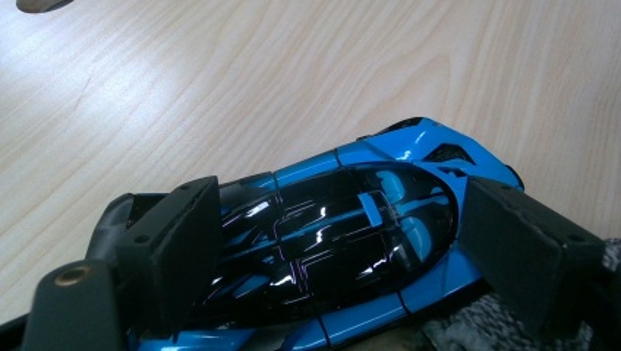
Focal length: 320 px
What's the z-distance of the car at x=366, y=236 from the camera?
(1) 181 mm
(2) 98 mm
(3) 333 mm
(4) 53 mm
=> 2
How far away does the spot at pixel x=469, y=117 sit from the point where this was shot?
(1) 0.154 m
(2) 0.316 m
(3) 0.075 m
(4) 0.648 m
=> 1
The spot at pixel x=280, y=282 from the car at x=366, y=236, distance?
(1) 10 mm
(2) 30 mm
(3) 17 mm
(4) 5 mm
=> 2
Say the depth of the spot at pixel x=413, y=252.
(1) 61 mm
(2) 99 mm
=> 2
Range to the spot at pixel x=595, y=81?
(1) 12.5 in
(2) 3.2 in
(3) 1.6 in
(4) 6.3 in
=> 4
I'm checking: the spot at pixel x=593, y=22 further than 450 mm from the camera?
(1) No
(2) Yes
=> 1
